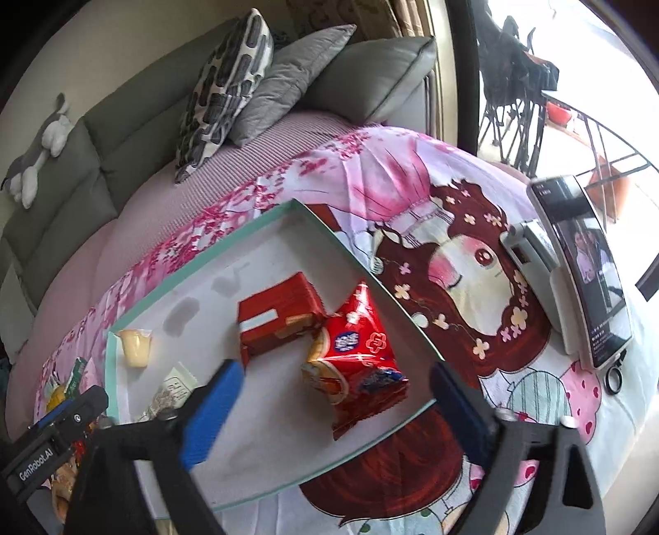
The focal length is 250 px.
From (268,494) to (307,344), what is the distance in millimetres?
117

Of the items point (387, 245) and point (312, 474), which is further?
point (387, 245)

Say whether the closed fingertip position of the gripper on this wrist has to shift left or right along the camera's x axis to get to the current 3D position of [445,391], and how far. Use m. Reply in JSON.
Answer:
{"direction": "right", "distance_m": 0.043}

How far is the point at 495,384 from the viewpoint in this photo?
139 millimetres

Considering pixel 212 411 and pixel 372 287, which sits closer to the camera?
pixel 212 411

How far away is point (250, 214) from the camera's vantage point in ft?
1.041

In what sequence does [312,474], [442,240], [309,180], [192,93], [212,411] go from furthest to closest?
[192,93], [309,180], [442,240], [312,474], [212,411]

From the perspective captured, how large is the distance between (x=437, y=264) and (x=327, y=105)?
49.6 cm

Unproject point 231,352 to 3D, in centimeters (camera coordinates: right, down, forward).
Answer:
(-8.9, 5.4, 20.3)

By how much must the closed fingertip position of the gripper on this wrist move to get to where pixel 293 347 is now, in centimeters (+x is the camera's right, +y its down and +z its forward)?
(-3.3, 0.8, 6.2)

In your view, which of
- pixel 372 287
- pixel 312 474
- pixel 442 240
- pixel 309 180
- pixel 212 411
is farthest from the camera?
pixel 309 180

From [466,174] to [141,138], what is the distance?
103.9 cm

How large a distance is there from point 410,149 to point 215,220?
30.5cm

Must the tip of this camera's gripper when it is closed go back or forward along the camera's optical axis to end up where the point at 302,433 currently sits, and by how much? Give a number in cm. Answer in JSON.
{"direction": "forward", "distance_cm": 2.4}

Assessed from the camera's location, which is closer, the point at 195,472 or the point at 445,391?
the point at 445,391

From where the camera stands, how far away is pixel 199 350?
21.2cm

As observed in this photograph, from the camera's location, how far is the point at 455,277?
190 millimetres

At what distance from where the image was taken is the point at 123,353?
9.15 inches

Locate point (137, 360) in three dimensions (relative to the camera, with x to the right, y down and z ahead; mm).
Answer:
(-209, 75, 203)

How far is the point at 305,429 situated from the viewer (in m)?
0.154

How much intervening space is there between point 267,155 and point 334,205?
0.241m

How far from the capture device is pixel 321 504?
0.402 ft

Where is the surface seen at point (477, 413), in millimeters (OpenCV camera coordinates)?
(48, 41, 67)

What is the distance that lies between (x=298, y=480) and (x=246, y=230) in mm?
237

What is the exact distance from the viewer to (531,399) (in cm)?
12.3

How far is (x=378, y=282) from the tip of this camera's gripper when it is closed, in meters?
0.067

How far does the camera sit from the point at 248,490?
0.440ft
